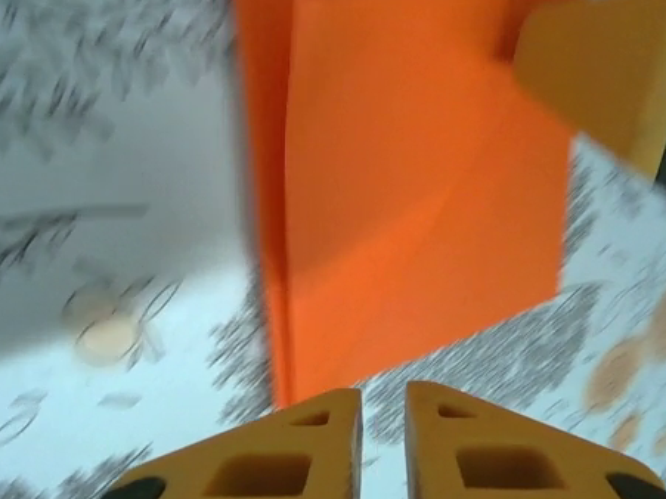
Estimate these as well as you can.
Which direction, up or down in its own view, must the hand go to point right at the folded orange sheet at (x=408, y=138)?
up
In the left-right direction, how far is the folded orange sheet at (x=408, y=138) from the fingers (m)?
right: 0.006 m
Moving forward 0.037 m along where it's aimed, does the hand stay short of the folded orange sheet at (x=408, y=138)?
yes
